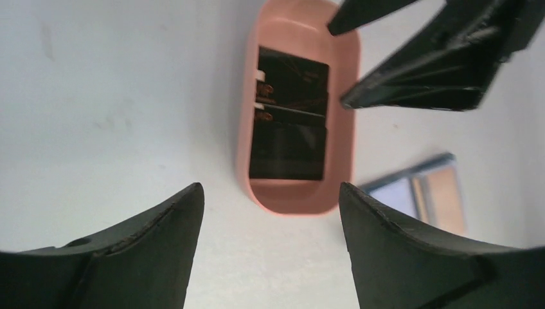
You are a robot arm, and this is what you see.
Q: How far ahead, along the approach direction, is the card holder at x=402, y=193 from the gripper fingers? No need to be exact.
A: 0.08 m.
Q: Right or left: which way to slide the gripper toward the card holder at x=402, y=193?
A: Right.
Q: How far does the hand have to reach forward to get level with the pink oval tray at x=295, y=201? No need to be exact.
A: 0.05 m.
Q: In this wrist-cam shot, is the pink oval tray at x=295, y=201 on the left or the right side of the fingers?
A: Right.
